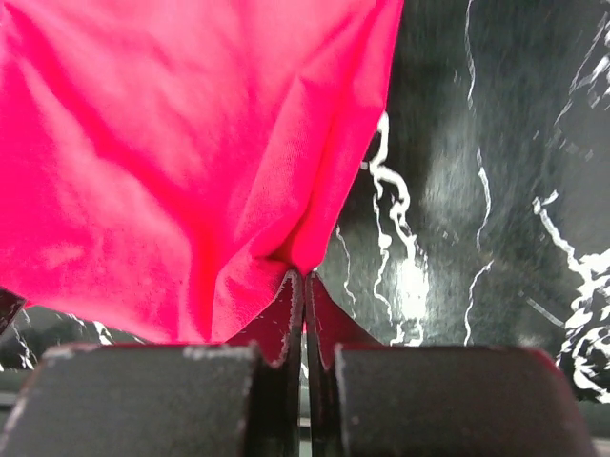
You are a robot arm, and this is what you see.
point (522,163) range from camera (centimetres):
19
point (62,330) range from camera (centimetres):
29
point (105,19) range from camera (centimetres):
19
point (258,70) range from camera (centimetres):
18
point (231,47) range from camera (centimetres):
18
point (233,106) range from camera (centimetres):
19
